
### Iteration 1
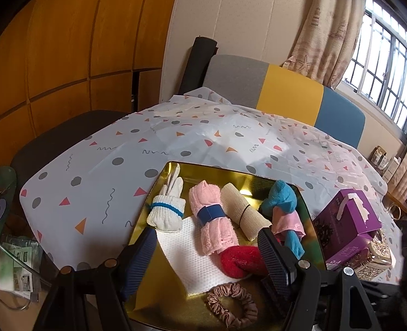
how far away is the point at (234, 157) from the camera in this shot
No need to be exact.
18 inches
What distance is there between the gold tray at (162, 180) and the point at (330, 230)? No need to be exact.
12 inches

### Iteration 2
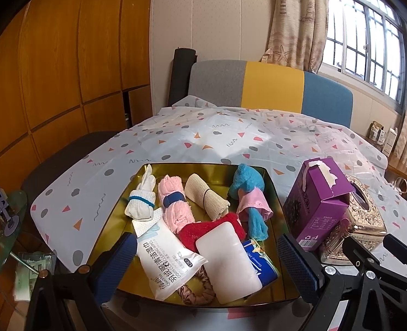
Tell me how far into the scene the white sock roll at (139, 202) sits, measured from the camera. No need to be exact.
11 inches
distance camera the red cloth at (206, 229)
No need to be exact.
9 inches
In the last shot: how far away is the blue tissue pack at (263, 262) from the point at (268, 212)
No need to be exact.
4 inches
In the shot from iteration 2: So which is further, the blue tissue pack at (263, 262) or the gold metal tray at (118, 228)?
the gold metal tray
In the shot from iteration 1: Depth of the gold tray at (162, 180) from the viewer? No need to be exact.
11 inches
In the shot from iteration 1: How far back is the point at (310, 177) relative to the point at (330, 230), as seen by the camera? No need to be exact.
10 inches
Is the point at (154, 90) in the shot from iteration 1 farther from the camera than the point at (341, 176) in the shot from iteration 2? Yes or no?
yes
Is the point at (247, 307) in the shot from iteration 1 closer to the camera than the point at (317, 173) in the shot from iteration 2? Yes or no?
yes
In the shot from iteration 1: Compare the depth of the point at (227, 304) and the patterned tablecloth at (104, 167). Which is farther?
the patterned tablecloth at (104, 167)
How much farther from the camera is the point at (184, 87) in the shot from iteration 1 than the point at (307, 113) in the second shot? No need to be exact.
11 inches
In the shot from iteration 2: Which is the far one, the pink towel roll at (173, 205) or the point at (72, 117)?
the point at (72, 117)
